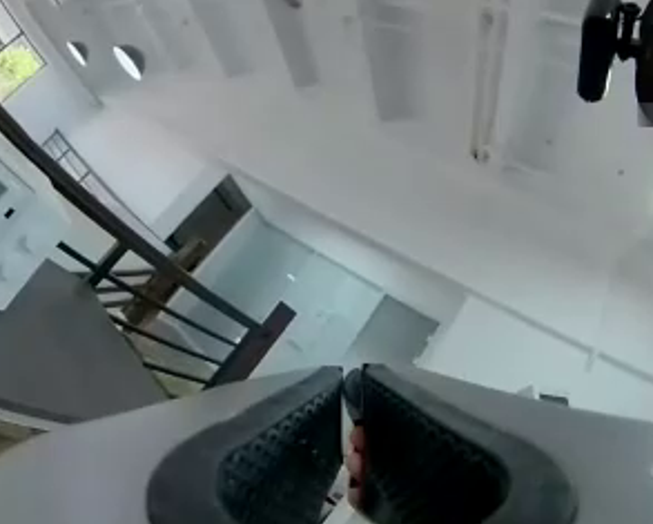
The actual distance between the spot at pixel (629, 76) and the spot at pixel (489, 146) is close to 1.36 metres.
From the camera, the spot at pixel (366, 130) is more distant than the spot at pixel (524, 317) by 1.33 metres.
The z-distance from the camera to the spot at pixel (489, 146) is 2.79 metres.
